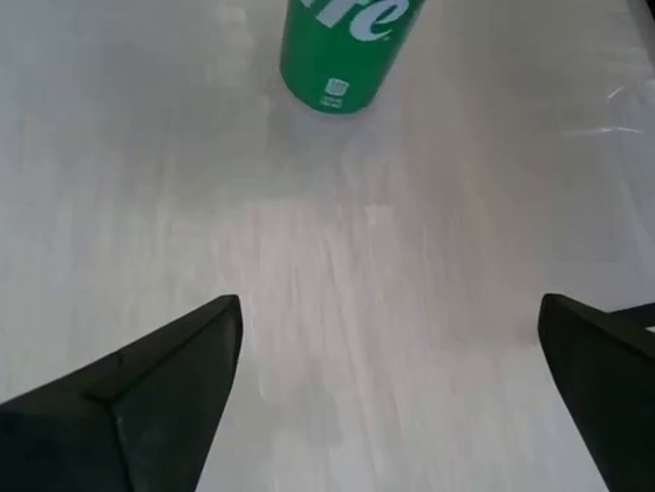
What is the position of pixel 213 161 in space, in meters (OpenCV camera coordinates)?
(-0.064, -0.048, 0.255)

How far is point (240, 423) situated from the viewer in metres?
0.22

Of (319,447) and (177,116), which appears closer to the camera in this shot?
(319,447)

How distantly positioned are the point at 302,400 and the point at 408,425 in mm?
59

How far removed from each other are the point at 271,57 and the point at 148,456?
0.860 feet

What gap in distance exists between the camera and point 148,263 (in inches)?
9.14

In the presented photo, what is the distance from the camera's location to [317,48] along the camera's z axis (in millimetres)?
229

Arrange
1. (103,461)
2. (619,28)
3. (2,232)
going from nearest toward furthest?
(103,461)
(2,232)
(619,28)

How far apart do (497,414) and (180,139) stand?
0.24 meters

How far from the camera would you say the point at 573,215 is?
0.30m

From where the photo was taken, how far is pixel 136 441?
2.58 inches

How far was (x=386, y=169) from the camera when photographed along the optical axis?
0.28 metres

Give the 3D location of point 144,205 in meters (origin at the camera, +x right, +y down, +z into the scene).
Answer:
(-0.096, -0.021, 0.240)

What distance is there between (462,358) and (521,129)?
6.66 inches

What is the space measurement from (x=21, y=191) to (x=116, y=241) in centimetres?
5.1

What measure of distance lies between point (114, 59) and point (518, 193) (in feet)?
0.86

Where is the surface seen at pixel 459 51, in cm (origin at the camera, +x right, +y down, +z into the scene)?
(9.6, -14.2, 31.8)

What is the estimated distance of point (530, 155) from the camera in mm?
305

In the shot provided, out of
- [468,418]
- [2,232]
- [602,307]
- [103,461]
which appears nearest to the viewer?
[103,461]

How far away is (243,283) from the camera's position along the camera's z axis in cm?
23.9

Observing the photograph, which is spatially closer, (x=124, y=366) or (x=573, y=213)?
(x=124, y=366)

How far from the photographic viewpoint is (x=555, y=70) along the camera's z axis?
33.4 cm
